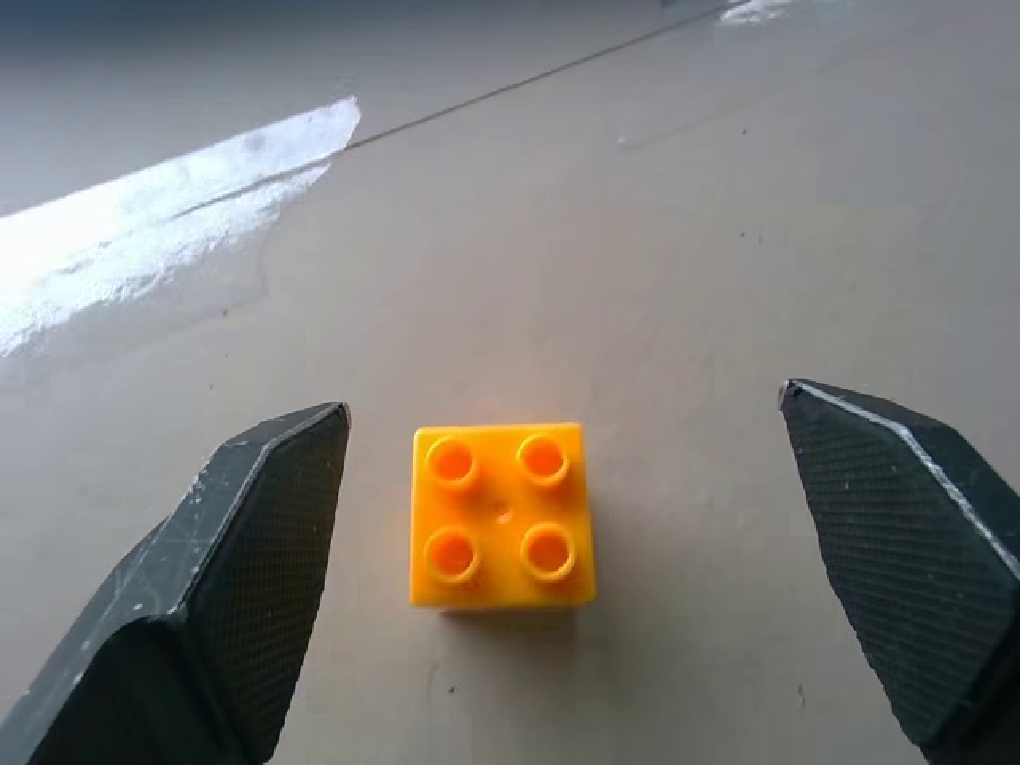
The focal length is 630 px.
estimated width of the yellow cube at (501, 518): 3.2 cm
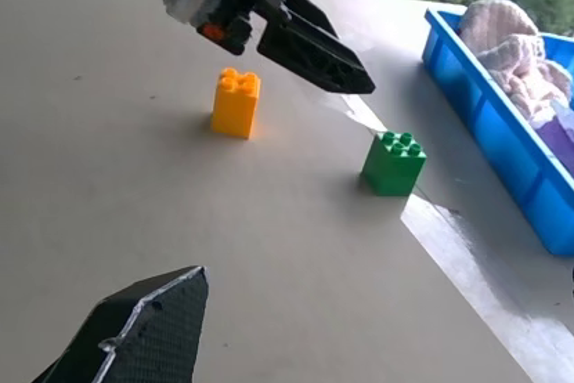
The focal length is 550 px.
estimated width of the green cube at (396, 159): 4.0 cm
